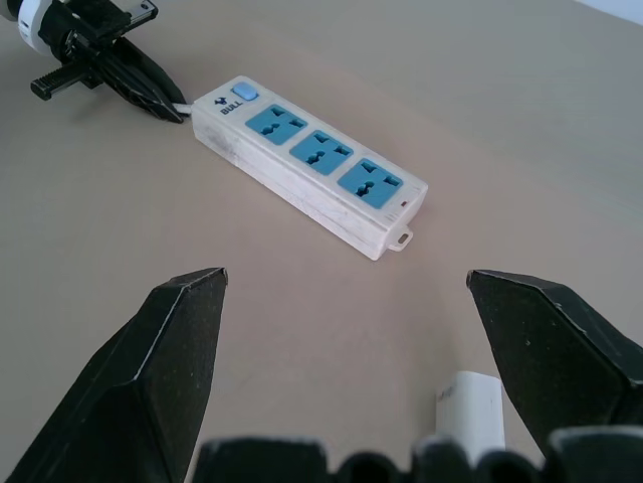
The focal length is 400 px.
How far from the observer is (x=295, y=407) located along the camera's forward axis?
0.217 metres

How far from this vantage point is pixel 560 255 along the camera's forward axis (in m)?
0.317

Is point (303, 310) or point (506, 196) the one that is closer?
point (303, 310)

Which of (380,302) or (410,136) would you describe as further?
(410,136)

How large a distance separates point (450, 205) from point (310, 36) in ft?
0.823

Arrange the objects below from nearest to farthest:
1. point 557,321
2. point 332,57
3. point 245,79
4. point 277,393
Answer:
point 557,321 → point 277,393 → point 245,79 → point 332,57

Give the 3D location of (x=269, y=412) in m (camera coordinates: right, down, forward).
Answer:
(-0.025, 0.092, 0.213)

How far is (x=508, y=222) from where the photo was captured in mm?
326

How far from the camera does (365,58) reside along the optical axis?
1.392ft

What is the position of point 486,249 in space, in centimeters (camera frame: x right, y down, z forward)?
(13.2, 0.6, 30.7)

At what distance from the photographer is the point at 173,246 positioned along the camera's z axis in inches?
10.35

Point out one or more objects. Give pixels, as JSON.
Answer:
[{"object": "charger", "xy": [472, 408]}]

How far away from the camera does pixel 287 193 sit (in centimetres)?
28.2

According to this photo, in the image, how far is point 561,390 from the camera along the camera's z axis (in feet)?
0.224

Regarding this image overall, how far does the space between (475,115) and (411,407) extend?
30.1 centimetres

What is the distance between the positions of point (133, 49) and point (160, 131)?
0.224ft

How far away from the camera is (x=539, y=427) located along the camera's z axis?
7.4cm

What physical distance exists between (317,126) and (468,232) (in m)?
0.144
